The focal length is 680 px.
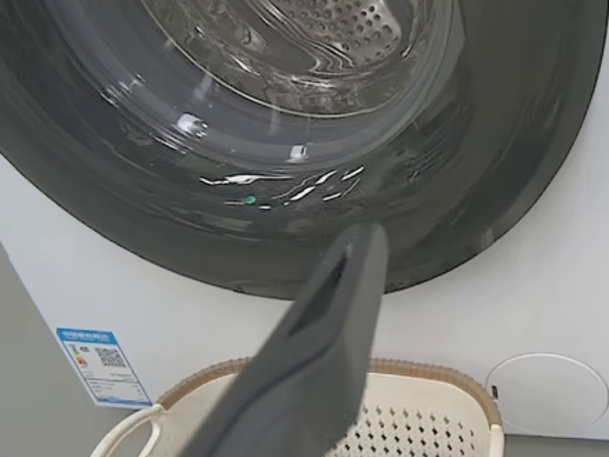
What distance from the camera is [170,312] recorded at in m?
0.65

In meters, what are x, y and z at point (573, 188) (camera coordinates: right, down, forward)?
(0.178, -0.024, 0.435)

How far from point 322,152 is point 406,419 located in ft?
0.77

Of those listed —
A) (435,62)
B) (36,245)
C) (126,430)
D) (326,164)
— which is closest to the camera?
(435,62)

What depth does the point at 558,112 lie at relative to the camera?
0.36 metres

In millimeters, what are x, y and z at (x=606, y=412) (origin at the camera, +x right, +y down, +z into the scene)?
(249, 159, 551)

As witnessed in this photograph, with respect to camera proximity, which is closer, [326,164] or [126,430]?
[326,164]

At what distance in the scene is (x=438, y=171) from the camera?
0.43 m

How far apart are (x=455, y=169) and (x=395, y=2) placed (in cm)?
12.2

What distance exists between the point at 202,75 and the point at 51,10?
0.347ft

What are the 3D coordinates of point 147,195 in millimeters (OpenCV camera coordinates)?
(-109, -26, 537)

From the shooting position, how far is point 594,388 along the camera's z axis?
0.54m

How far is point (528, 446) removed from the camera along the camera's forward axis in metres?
0.61

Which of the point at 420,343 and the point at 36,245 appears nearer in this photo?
the point at 420,343

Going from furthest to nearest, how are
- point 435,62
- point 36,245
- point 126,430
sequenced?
point 36,245 > point 126,430 > point 435,62

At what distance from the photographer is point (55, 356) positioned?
886 mm

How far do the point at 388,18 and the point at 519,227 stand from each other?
0.17 m

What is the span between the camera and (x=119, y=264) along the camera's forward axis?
634 mm

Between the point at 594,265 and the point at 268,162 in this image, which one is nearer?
the point at 594,265

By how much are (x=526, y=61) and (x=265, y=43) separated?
0.21 m

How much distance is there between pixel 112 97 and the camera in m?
0.53

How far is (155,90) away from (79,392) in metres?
0.41

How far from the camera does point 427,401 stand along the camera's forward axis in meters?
0.56
